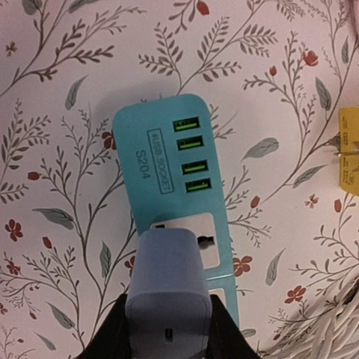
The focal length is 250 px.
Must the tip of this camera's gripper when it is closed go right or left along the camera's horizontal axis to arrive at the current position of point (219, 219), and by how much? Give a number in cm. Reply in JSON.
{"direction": "right", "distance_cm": 2.4}

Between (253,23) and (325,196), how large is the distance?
0.131m

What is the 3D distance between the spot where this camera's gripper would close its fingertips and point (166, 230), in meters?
0.033

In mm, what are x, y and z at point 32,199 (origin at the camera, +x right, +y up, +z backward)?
(-102, -14, -157)

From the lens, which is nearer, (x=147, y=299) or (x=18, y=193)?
(x=147, y=299)

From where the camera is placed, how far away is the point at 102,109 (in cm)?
14.8

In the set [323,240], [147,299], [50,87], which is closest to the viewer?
[147,299]

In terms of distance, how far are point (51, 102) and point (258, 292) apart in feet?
0.663

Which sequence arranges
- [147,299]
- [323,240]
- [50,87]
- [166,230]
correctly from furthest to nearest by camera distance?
1. [323,240]
2. [50,87]
3. [166,230]
4. [147,299]

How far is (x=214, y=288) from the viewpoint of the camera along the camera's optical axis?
0.464ft

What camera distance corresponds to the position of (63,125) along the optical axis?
0.149m

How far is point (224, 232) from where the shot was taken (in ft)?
0.442

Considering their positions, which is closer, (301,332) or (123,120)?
(123,120)

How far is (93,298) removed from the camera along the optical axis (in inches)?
6.87

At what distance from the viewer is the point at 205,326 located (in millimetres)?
73

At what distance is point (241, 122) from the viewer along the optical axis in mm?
153

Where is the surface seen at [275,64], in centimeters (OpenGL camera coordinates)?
(6.3, 7.4, -14.7)

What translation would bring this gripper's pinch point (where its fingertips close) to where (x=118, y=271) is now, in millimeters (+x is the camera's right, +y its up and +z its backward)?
(-39, -14, -77)

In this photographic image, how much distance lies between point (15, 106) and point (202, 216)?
0.464ft

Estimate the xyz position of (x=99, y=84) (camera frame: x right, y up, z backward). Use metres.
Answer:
(-0.049, 0.059, -0.145)

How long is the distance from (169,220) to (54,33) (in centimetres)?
14.0

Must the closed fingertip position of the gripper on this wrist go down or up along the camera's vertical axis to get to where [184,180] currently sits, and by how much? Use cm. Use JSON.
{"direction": "up", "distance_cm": 5.1}

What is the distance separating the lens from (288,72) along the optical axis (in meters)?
0.148

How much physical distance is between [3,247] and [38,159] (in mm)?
82

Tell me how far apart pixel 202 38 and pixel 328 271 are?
0.201 meters

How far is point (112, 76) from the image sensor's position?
14.4 centimetres

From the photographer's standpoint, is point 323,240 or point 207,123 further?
point 323,240
